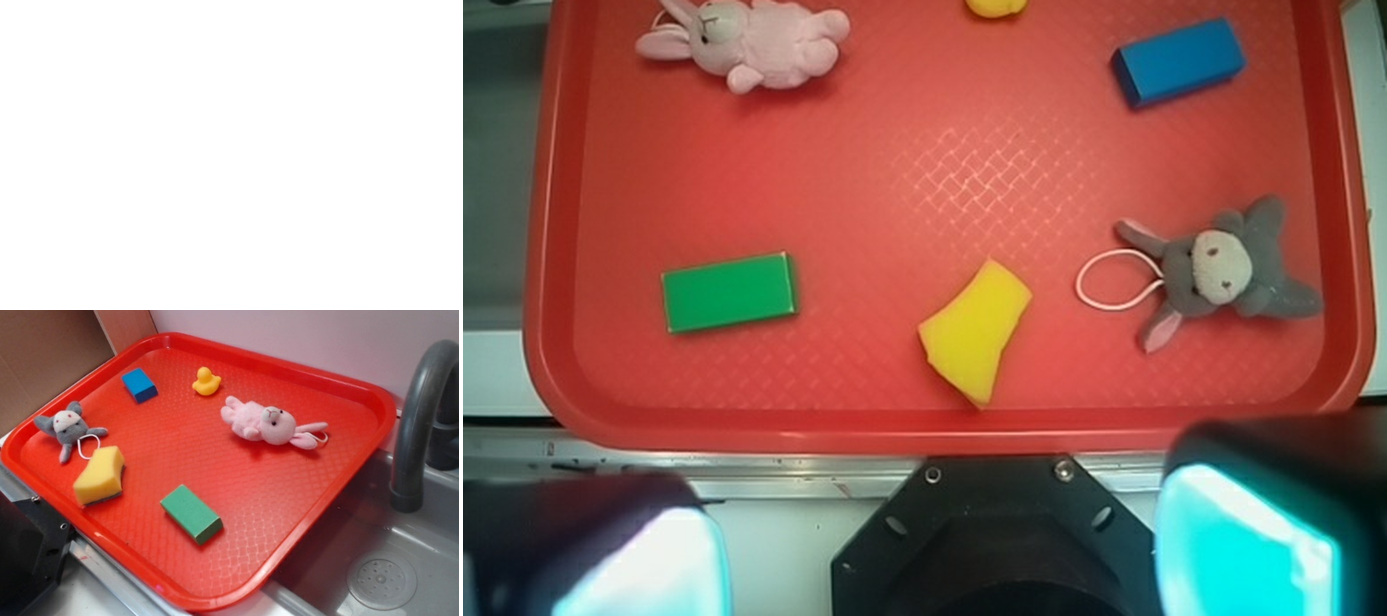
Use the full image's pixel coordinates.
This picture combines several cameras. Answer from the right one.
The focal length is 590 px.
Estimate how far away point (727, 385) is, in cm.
28.5
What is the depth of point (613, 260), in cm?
28.9
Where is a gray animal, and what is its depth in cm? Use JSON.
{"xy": [1219, 269], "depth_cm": 25.9}
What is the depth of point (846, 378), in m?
0.285
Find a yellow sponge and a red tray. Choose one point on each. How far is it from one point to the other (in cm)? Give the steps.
Yellow sponge: at (978, 330), depth ≈ 26.0 cm
Red tray: at (941, 416), depth ≈ 28.1 cm
Gap in the image plane ≈ 4.6 cm
Depth gap = 28.1 - 26.0 = 2.1 cm
Total distance = sqrt(gap in the image plane^2 + depth gap^2) = sqrt(4.6^2 + 2.1^2) = 5.1 cm
